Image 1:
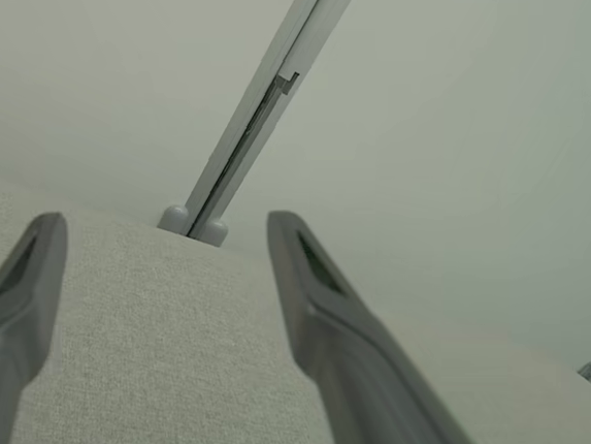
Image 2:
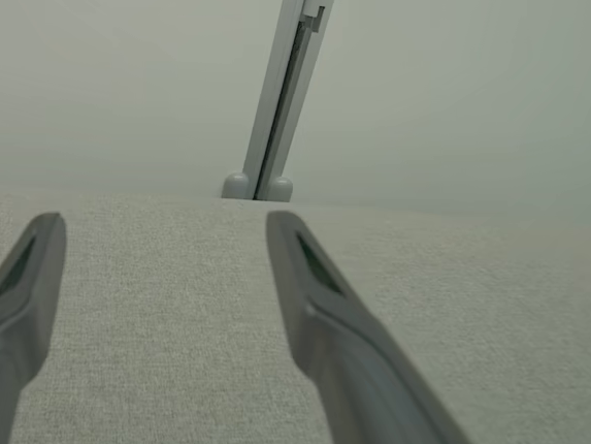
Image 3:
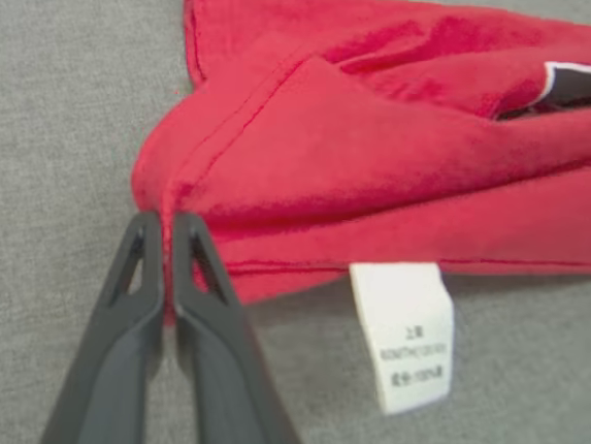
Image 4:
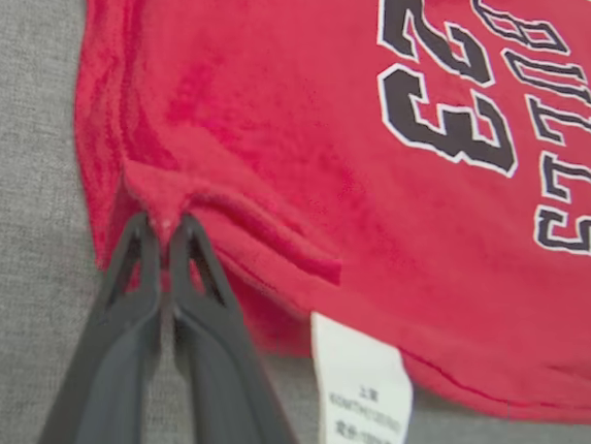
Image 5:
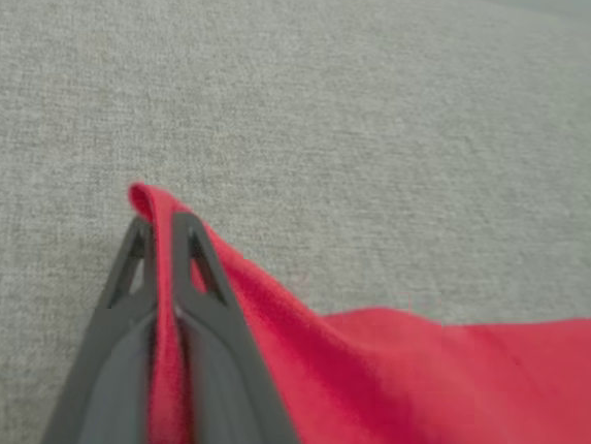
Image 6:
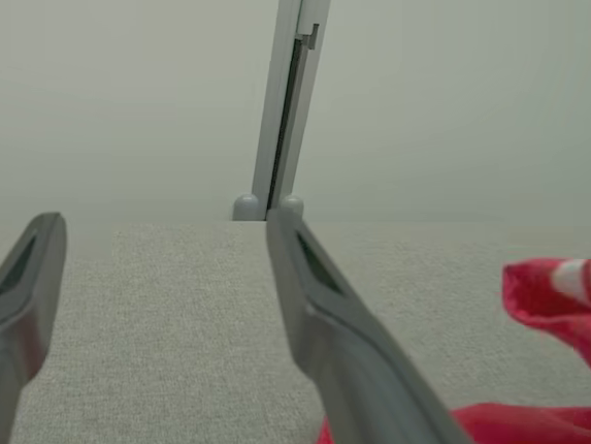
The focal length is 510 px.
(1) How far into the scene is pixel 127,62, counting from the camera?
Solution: About 25.4 in.
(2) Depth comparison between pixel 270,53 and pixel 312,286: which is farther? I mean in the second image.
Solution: Pixel 270,53.
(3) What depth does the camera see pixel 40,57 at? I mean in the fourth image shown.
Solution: About 6.0 in.
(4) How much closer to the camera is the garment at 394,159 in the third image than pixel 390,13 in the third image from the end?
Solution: 3.4 in.
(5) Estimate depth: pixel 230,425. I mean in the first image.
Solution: About 11.6 in.
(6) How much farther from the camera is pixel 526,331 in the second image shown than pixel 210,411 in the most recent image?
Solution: 4.8 in.
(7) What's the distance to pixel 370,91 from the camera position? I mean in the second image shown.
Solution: About 31.1 in.
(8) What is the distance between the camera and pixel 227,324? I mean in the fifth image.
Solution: About 3.1 in.
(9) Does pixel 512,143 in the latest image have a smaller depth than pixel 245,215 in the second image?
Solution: No.
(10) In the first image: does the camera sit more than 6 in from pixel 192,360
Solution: Yes.
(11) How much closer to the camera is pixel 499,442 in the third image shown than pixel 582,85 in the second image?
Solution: 28.6 in.
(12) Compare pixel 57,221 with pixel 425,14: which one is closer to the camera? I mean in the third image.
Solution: Pixel 57,221.
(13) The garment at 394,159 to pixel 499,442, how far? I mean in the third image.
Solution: About 3.6 in.
